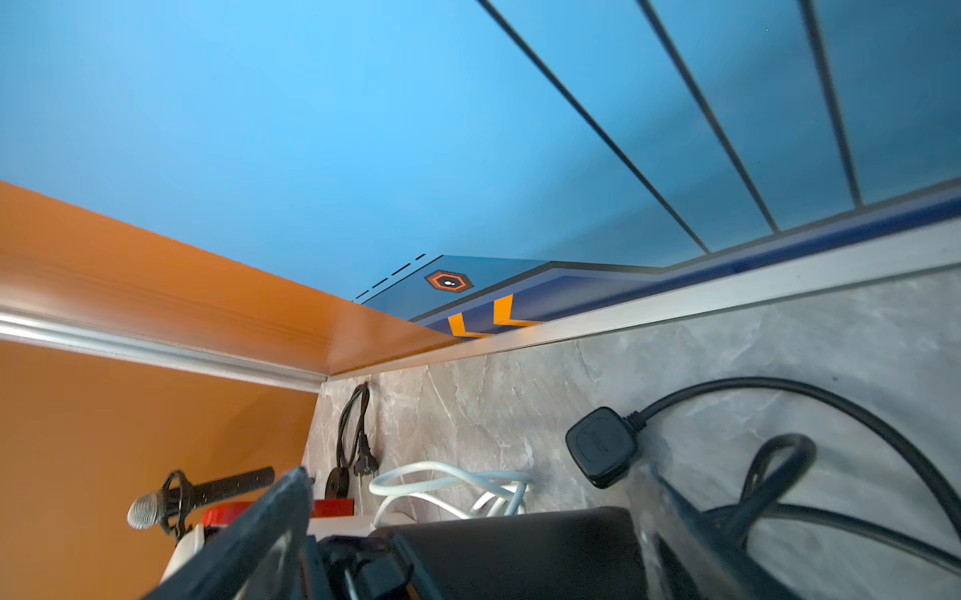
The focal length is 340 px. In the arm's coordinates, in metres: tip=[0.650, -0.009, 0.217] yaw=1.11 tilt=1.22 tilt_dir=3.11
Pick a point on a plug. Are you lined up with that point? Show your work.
Plug: pixel (601, 443)
Where the gripper would land if lowered straight down: (721, 507)
Error right in the image ≈ -0.054 m
Error up in the image ≈ 0.037 m
Image right, in the arm's axes = (cos(yaw), sin(yaw)) = (cos(1.11), sin(1.11)) = (0.445, 0.896)
Image up, in the arm's axes = (-sin(yaw), cos(yaw)) = (-0.896, 0.445)
Move = error right · image right + error up · image up = -0.054 · (0.445, 0.896) + 0.037 · (-0.896, 0.445) = (-0.057, -0.032) m
Goal = tip + move = (0.650, -0.009) + (-0.057, -0.032) = (0.593, -0.041) m
Length of the move = √((-0.057)² + (-0.032)²) = 0.065 m
Lined up (within 0.02 m)? 0.065 ≥ 0.02, so no
